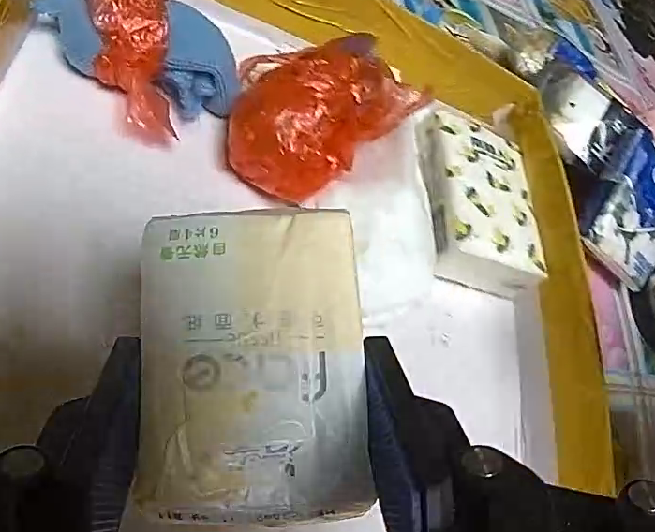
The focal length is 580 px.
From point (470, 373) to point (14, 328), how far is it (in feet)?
0.539

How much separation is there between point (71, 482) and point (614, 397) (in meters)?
0.270

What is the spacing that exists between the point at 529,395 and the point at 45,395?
0.184 metres

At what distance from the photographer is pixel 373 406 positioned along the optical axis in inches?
4.02

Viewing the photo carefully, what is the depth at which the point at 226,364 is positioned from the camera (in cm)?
10.4

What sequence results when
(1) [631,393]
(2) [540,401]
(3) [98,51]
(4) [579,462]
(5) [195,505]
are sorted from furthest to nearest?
(1) [631,393] → (2) [540,401] → (4) [579,462] → (3) [98,51] → (5) [195,505]

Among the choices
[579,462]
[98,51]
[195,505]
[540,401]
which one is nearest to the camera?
[195,505]

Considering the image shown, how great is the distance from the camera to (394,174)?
0.686 ft

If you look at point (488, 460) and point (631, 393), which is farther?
point (631, 393)

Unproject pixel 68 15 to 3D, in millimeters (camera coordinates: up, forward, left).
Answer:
(86, 171, 88)

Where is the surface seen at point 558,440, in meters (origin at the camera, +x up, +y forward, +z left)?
(-0.069, 0.208, -0.092)

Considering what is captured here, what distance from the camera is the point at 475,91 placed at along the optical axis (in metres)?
0.263

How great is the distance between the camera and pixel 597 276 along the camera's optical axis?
30.2 centimetres

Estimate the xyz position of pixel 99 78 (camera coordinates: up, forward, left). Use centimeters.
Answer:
(6.4, 18.0, 7.7)

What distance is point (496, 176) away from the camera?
24.0cm

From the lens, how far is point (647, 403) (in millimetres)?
282

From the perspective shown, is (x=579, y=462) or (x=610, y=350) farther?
(x=610, y=350)

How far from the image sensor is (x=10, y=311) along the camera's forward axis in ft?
0.471

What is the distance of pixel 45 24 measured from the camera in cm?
18.4

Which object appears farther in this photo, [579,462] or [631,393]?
[631,393]

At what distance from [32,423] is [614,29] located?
24.84 inches
